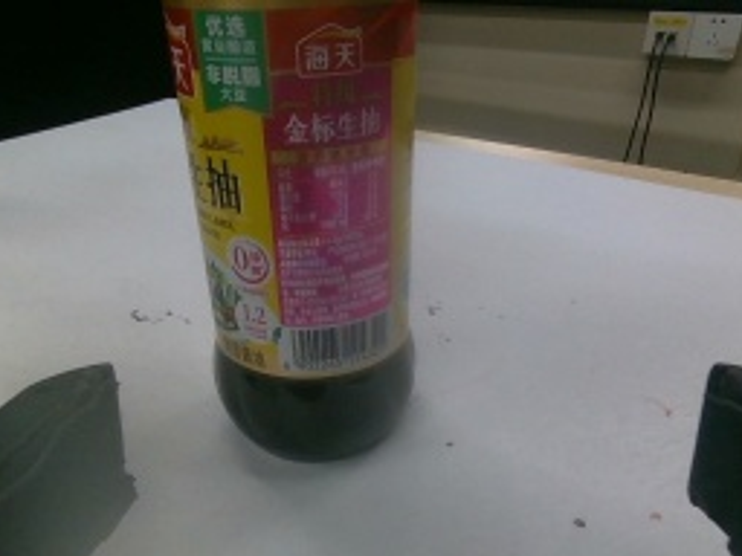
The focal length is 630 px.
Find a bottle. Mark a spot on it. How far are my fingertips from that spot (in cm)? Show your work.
Where the fingertips would meet: at (399, 383), depth ≈ 11.2 cm
Bottle: at (308, 230), depth ≈ 15.5 cm
Ahead = object depth - fingertip depth = 15.5 - 11.2 = 4.3 cm
Right of the fingertips ≈ -1.9 cm
Down from the fingertips ≈ -3.5 cm
Total distance = √(ahead² + right² + down²) = √(4.3² + (-1.9)² + (-3.5)²) = 5.9 cm
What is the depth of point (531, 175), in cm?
42.7
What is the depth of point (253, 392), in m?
0.185
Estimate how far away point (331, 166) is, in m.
0.147
